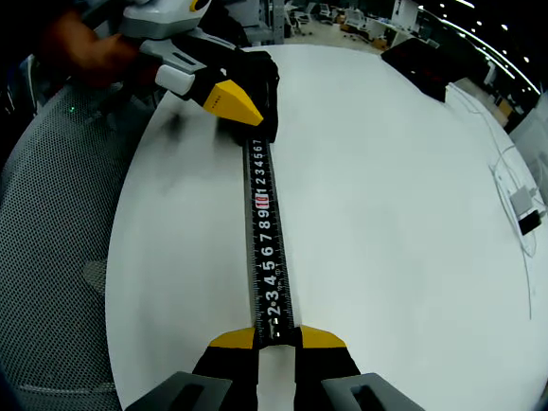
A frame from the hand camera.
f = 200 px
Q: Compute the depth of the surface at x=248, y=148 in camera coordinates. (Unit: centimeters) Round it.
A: Measured from the camera, the surface at x=248, y=148 is 18 cm away.
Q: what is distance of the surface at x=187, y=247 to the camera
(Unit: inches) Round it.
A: Measured from the camera, the surface at x=187, y=247 is 6 in away.
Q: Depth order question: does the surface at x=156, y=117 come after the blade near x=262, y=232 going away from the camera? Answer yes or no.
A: Yes.
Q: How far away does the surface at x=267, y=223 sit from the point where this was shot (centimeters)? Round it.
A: Relative to the camera, the surface at x=267, y=223 sits at a depth of 14 cm.
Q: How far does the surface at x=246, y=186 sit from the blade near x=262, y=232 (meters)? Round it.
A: The Euclidean distance from the blade near x=262, y=232 to the surface at x=246, y=186 measures 0.05 m.
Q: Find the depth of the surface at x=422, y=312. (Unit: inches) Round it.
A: The surface at x=422, y=312 has a depth from the camera of 4 in.
